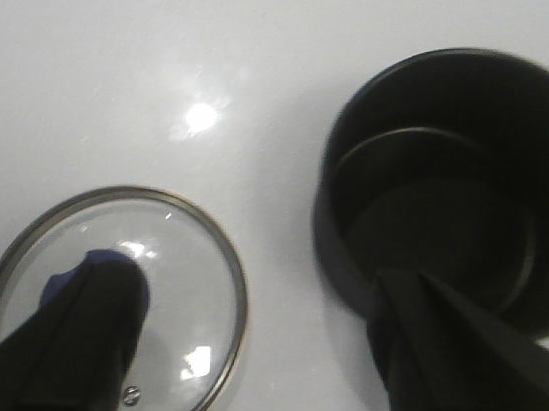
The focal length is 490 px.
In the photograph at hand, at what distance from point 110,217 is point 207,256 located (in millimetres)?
76

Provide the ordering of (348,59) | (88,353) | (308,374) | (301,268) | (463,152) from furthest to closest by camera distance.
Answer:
(348,59) → (463,152) → (301,268) → (308,374) → (88,353)

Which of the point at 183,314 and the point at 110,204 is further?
the point at 110,204

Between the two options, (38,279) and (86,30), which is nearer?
(38,279)

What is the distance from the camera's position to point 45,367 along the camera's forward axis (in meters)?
0.075

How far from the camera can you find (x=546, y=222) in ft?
1.071

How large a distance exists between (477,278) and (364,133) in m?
0.123

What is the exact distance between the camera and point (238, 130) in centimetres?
36.9

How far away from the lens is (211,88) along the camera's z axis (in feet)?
1.246

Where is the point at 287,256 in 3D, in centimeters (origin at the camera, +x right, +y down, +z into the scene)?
(0.9, 3.5, 34.1)

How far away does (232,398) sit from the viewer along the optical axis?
0.311m

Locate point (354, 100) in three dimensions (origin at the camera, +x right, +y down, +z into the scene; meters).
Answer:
(0.045, -0.060, 0.278)

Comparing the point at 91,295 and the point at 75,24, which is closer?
the point at 91,295

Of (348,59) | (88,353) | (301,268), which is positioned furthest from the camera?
(348,59)

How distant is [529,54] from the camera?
15.54 inches

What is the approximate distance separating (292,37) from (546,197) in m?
0.220

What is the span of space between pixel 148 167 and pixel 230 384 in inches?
6.34

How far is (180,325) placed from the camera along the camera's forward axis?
12.72 inches

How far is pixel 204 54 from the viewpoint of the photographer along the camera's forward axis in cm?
38.9

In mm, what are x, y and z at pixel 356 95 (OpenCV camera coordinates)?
(47, -63, 279)

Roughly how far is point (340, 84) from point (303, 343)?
0.649 ft

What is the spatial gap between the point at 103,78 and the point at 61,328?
0.334 m

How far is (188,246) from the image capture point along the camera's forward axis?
34.0 cm
